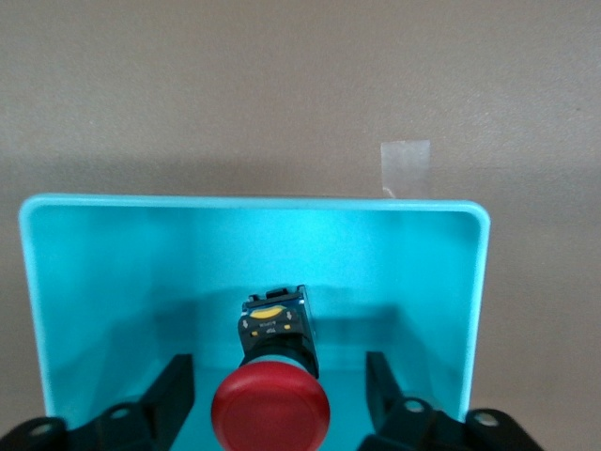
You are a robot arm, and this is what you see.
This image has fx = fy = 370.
What's the planar correction from the current tool axis to the yellow button at (261, 314) in centimeters? Number only. Positive means right and up.
(-0.8, +2.6)
Depth reading at the red button at (269, 404) in centimeters? Number only.
11.3
How far does the camera sit from the yellow button at (261, 314) in centimeters? Number only.
15.6
